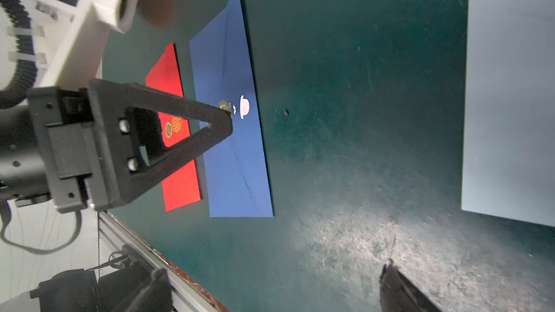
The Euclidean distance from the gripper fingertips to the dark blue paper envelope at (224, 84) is 22.7cm.
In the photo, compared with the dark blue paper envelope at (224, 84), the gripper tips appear lower.
